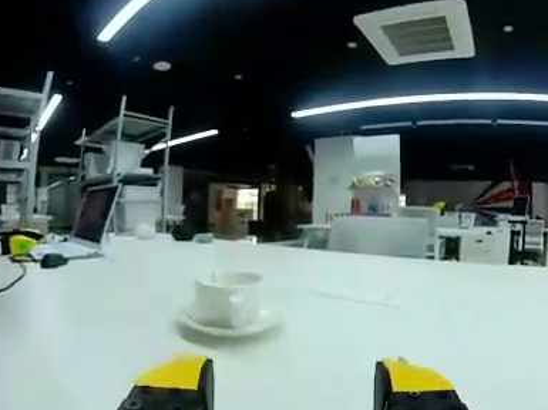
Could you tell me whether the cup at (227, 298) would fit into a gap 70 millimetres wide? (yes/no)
No.

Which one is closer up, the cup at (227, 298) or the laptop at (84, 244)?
The cup is nearer.

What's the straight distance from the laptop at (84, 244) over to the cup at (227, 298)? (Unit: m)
Estimated: 0.899 metres.

